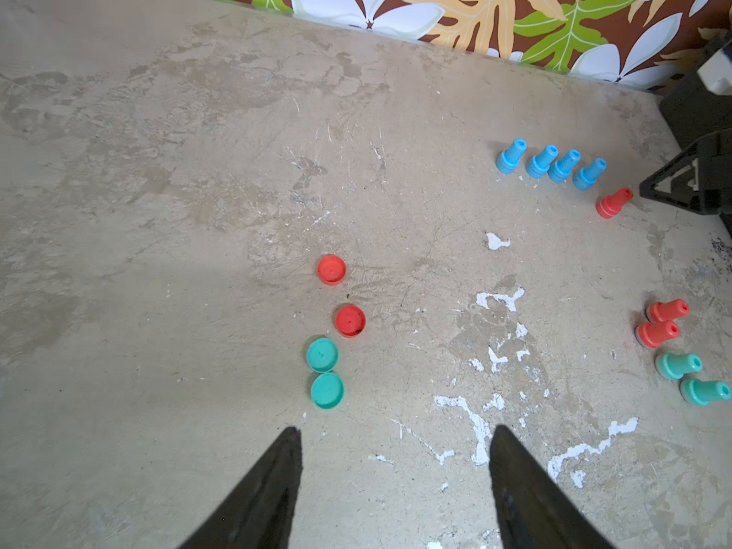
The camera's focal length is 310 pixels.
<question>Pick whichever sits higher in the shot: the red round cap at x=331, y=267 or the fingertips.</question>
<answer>the red round cap at x=331, y=267</answer>
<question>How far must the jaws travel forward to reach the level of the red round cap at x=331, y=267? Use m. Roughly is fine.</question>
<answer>0.20 m</answer>
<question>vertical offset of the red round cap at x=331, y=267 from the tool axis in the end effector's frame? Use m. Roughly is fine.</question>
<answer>down 0.04 m</answer>
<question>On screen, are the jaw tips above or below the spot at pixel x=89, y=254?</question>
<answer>below</answer>
